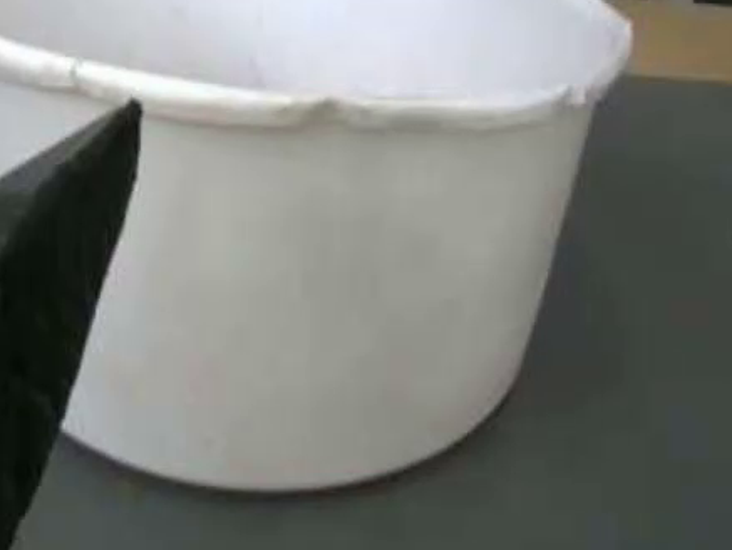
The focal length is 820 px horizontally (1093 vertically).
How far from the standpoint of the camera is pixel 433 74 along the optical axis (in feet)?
1.15

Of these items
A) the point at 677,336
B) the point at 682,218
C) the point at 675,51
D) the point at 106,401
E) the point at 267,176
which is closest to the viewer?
the point at 267,176

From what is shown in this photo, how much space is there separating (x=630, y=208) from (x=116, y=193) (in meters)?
0.32

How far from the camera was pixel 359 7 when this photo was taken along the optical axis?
364 millimetres

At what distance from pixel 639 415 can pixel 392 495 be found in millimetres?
92

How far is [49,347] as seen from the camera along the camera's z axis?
10.1 cm

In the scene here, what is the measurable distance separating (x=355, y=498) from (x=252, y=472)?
3.0 cm

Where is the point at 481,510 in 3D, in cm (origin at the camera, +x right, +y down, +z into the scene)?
(3.3, 4.9, 23.8)

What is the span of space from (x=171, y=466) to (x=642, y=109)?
0.39 metres

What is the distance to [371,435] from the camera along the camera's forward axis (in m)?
0.23

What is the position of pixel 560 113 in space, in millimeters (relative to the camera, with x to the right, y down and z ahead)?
(49, -31, 203)

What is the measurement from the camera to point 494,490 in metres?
0.24

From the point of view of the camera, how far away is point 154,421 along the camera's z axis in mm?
222

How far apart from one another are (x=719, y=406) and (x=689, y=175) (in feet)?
0.60

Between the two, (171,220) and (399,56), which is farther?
(399,56)

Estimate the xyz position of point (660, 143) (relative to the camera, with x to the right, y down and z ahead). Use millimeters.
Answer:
(174, -58, 471)

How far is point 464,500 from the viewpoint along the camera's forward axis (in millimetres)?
240

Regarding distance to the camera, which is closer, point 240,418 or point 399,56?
point 240,418

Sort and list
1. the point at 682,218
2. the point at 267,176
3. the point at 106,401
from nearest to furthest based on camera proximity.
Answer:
the point at 267,176
the point at 106,401
the point at 682,218

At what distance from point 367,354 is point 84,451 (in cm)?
8.8

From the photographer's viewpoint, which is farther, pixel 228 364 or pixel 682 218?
pixel 682 218

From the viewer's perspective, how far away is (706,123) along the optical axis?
513 mm

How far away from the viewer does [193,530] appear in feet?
0.74
